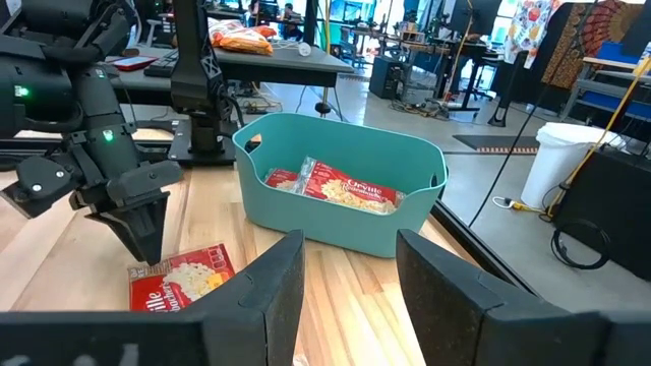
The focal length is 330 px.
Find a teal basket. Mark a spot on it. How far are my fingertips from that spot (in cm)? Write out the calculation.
Where the fingertips would meet: at (355, 241), depth ~ 10.9 cm
Teal basket: at (390, 159), depth ~ 53.4 cm
Ahead = object depth - fingertip depth = 53.4 - 10.9 = 42.5 cm
Right of the fingertips ~ 9.8 cm
Down from the fingertips ~ -6.0 cm
Total distance = sqrt(ahead**2 + right**2 + down**2) = sqrt(42.5**2 + 9.8**2 + (-6.0)**2) = 44.0 cm
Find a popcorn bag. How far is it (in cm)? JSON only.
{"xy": [170, 284], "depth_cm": 34.8}
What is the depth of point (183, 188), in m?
0.519
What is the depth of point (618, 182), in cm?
174.7
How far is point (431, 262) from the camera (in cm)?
7.8
